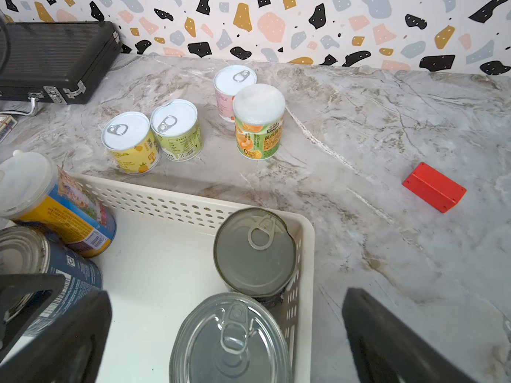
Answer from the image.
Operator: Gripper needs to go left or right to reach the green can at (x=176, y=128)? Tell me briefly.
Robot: Looks like left.
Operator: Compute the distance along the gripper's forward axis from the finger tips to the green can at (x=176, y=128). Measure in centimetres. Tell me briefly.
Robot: 29.6 cm more.
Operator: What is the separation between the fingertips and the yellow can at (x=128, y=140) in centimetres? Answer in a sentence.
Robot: That's about 32.6 cm.
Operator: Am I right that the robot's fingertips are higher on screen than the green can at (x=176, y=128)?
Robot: No.
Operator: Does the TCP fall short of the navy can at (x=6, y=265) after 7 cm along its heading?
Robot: yes
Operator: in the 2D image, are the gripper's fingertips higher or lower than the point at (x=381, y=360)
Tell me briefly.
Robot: The gripper's fingertips are higher in the 2D image.
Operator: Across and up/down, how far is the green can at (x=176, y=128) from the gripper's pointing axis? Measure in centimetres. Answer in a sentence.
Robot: In the tool frame, pointing the fingers straight at the green can at (x=176, y=128) calls for a shift of 8.2 cm to the left and 4.2 cm down.
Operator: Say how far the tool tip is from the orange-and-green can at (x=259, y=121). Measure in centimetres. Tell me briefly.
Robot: Close to 27.0 cm.
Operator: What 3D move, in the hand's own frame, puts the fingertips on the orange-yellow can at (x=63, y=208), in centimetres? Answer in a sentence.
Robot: The hand-frame displacement from the fingertips to the orange-yellow can at (x=63, y=208) is 17.6 cm to the left, 7.1 cm down and 14.9 cm forward.
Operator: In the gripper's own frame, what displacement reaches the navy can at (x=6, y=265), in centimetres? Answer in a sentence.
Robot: Using the gripper's own axes, the move from the fingertips to the navy can at (x=6, y=265) is 20.9 cm to the left, 9.8 cm down and 10.2 cm forward.
